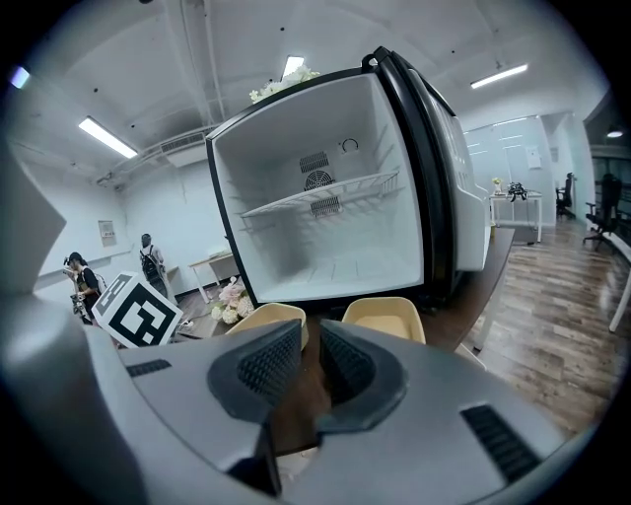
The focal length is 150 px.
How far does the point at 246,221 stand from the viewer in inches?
14.03

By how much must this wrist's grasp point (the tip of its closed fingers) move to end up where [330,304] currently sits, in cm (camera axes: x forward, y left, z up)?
(20.2, -4.4, -6.8)

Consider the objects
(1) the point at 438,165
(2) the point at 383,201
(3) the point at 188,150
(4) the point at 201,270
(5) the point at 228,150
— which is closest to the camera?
(1) the point at 438,165

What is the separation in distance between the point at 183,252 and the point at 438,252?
4059mm

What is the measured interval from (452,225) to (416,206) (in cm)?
6.7

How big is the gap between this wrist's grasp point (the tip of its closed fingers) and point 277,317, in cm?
21.4

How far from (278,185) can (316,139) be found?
195 millimetres

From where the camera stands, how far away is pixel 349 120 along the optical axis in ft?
1.076

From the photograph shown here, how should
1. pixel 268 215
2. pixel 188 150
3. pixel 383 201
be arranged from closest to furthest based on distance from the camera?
pixel 383 201 < pixel 268 215 < pixel 188 150

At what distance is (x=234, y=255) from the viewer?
33.3 centimetres

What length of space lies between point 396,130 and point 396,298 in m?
0.297

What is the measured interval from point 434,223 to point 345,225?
0.284 m

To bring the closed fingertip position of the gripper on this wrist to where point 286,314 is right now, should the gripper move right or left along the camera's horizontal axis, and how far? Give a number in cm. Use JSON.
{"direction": "left", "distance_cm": 4.7}

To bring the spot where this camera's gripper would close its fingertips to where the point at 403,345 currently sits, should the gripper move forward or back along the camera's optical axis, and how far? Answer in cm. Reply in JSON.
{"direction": "back", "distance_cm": 4.5}

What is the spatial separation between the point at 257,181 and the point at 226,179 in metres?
0.134

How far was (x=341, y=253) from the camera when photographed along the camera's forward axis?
486 mm

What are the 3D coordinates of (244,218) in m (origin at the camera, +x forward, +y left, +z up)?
(0.347, 0.173, 0.074)

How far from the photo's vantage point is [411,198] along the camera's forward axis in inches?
8.86

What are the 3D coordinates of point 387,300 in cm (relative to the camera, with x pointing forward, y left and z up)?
(25.3, -13.9, -9.8)

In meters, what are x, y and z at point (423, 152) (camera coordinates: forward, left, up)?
(0.171, -0.166, 0.145)

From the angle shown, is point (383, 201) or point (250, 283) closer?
point (250, 283)

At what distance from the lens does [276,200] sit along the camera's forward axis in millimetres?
490

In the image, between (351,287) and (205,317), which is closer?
(351,287)

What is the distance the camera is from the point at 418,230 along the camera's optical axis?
232 mm

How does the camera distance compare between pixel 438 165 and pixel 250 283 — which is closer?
pixel 438 165

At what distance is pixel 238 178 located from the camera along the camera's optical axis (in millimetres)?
343

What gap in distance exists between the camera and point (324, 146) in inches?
16.20
